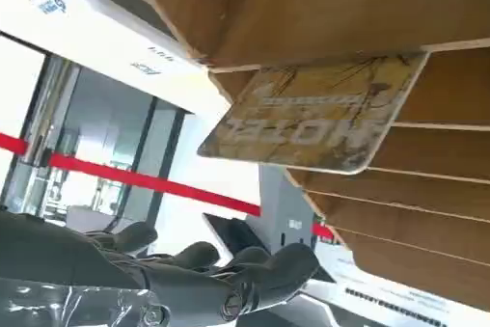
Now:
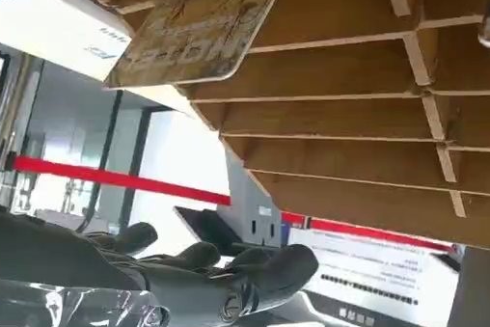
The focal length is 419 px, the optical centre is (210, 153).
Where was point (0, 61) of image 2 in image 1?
[42, 56]
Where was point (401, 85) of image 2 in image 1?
out of view
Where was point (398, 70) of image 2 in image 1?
out of view
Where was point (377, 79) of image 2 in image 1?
out of view
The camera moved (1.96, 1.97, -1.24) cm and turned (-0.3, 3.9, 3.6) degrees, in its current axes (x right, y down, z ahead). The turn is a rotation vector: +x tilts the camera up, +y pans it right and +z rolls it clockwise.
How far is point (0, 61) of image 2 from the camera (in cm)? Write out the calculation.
Match in image 1: (42, 56)
Lens distortion: small
Without the rotation = (42, 56) rotated by (0.3, -3.9, -3.6) degrees = (2, 63)
Shift in x = 2 − 0 = 2 px, too small to triangulate
Depth by eye ≈ 329.2 cm
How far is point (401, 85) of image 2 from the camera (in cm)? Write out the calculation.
Match in image 1: out of view, so can't triangulate
Depth by eye ≈ 12.1 cm
